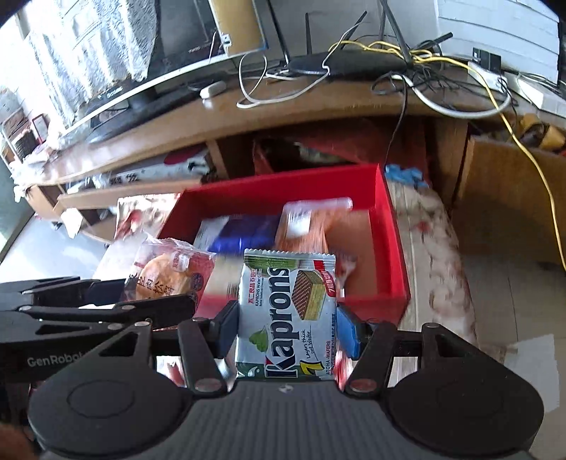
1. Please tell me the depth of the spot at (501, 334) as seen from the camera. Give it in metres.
roughly 0.409 meters
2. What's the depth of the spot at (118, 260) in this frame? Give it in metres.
roughly 0.406 meters
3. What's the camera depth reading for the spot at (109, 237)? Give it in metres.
roughly 0.727 meters
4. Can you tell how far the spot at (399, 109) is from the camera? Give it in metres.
roughly 0.299 meters
